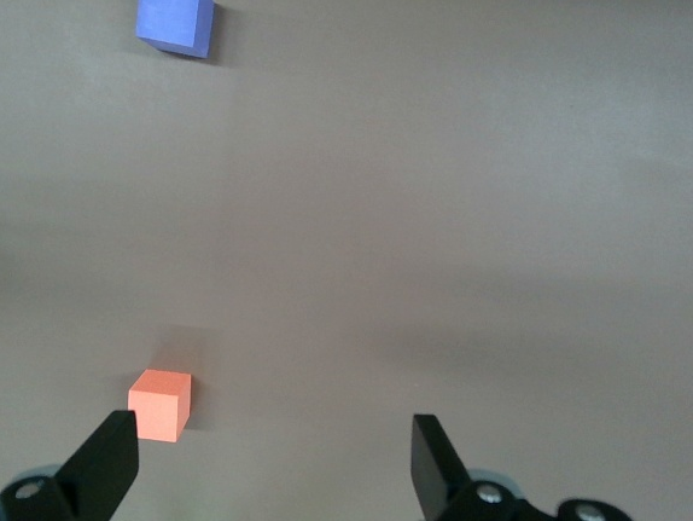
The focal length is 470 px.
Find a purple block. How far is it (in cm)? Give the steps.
Location: (175, 15)
Edges: (137, 10), (212, 21)
Span in the image = √((212 − 137)² + (21 − 10)²) = 76 px
Real span ≈ 7.7 cm
Depth = focal length × real span ÷ span in the image = 470 × 7.7 ÷ 76 = 47.6 cm
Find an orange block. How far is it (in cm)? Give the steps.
Location: (159, 404)
Edges: (155, 440), (163, 371)
Span in the image = √((163 − 155)² + (440 − 371)²) = 69 px
Real span ≈ 8.4 cm
Depth = focal length × real span ÷ span in the image = 470 × 8.4 ÷ 69 = 57.2 cm
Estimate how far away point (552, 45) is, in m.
0.521
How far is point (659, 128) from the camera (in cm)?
53.8
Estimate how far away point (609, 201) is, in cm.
55.6
